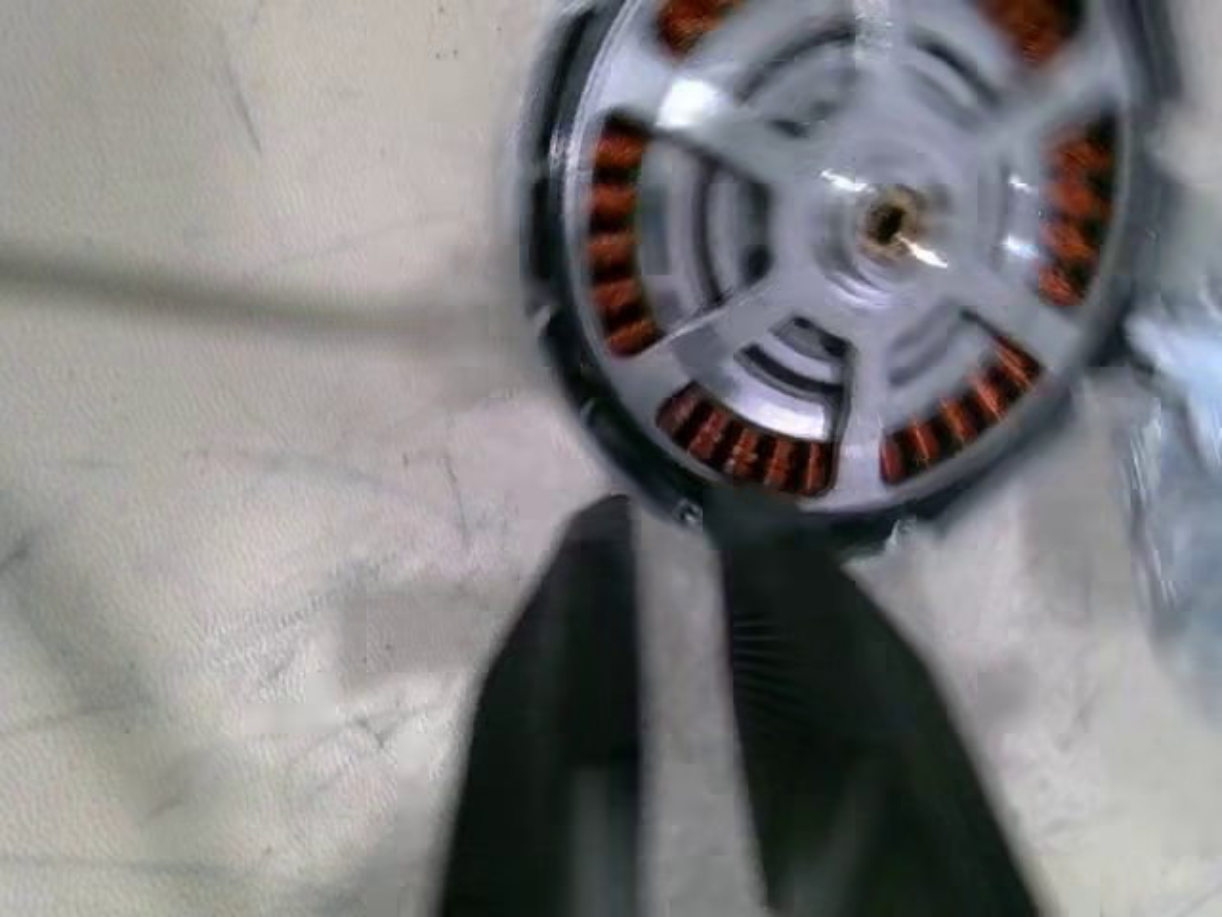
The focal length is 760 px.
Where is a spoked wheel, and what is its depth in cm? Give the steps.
Pixel: (833, 239)
Opposite edges: (526, 262), (1133, 262)
Apparent size = 1133 − 526 = 607 px
Physical size ≈ 9.0 cm
Distance from the camera = focal length × physical size / apparent size = 760 × 9.0 / 607 = 11.3 cm
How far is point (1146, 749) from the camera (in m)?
0.157
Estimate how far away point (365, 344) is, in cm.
11.3
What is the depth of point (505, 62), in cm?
11.0
